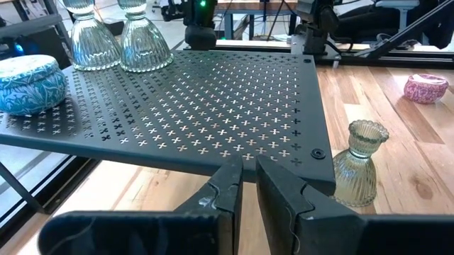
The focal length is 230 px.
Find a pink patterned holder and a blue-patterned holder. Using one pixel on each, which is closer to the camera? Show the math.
Pink patterned holder: at (424, 89), depth ≈ 43.3 cm
Blue-patterned holder: at (33, 83), depth ≈ 19.6 cm
Compare the depths: 19.6 < 43.3
Answer: blue-patterned holder
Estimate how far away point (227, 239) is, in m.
0.050
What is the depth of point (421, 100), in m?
0.446
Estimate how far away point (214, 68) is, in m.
0.286
